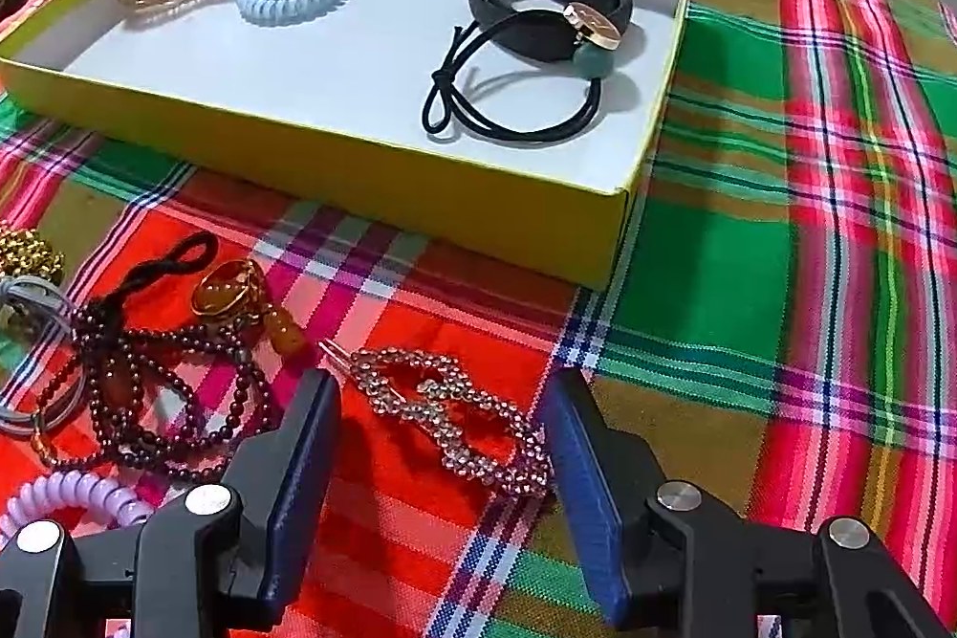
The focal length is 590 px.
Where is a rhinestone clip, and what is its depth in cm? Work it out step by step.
Position in the image: (452, 410)
Edge pixels: (423, 434), (468, 372)
Apparent span = √((468 − 423)² + (434 − 372)²) = 77 px
True span ≈ 1.7 cm
Distance = focal length × true span / apparent span = 590 × 1.7 / 77 = 13.0 cm
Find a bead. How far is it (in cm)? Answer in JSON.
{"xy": [510, 95], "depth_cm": 18.6}
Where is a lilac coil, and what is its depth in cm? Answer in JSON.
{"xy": [79, 501], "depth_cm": 11.0}
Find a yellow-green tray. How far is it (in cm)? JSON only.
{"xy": [337, 162], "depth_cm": 14.2}
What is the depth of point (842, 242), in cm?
13.8
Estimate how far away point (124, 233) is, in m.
0.166
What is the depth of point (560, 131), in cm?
17.1
